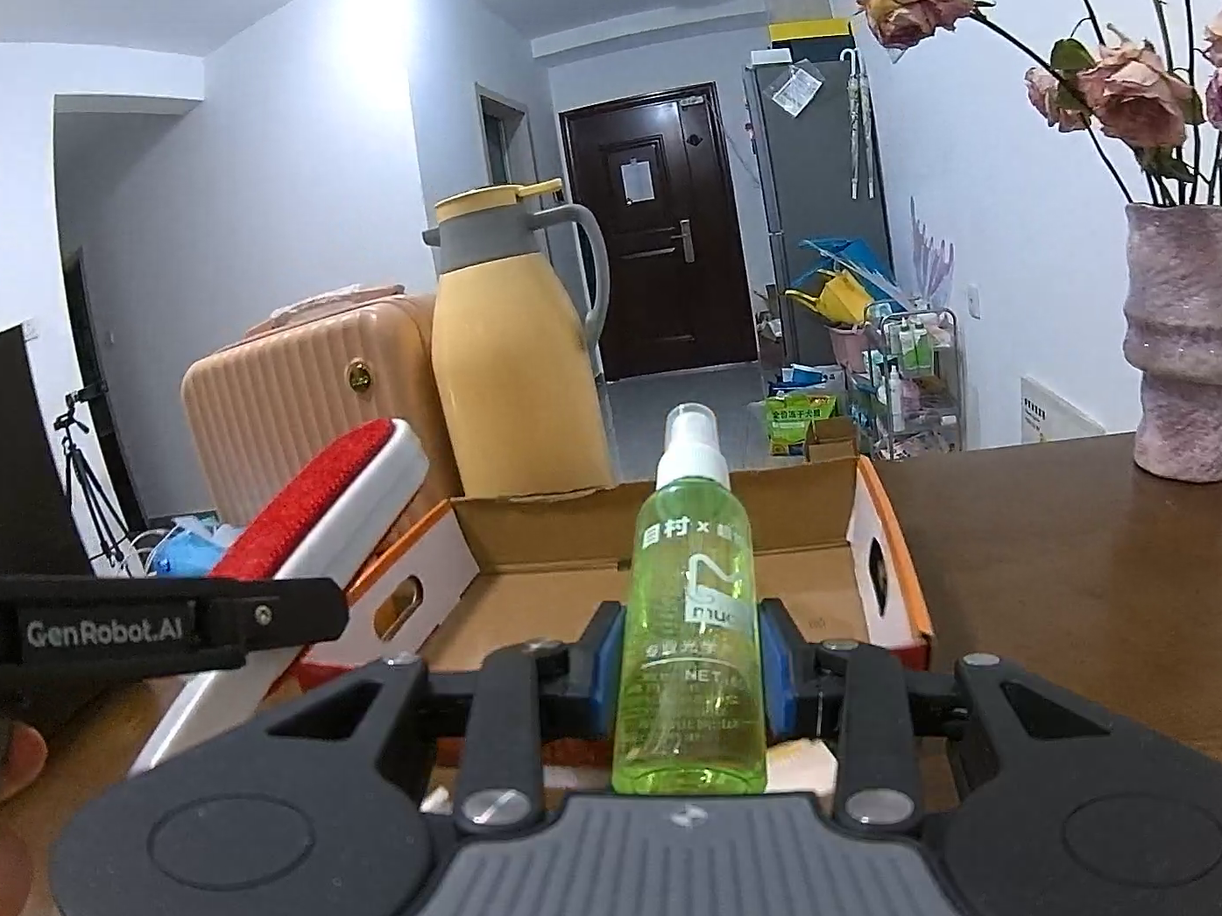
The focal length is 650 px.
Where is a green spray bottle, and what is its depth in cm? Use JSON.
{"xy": [695, 619], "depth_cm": 12.6}
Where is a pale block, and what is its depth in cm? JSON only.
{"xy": [804, 768], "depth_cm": 22.7}
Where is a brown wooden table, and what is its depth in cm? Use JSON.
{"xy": [1128, 619], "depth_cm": 32.0}
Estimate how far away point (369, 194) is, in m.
2.501
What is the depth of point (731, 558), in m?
0.143
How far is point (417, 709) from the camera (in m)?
0.080
